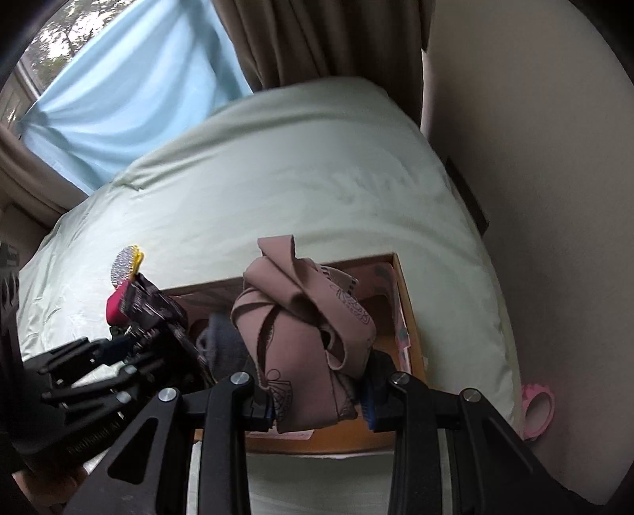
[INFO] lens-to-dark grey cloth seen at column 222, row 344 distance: 23.0 cm.
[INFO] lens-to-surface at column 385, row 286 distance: 24.8 cm.
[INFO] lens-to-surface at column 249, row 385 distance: 7.1 cm.
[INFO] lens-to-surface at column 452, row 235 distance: 28.6 cm.
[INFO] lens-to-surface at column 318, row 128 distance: 43.9 cm.
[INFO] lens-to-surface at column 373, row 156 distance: 37.7 cm.
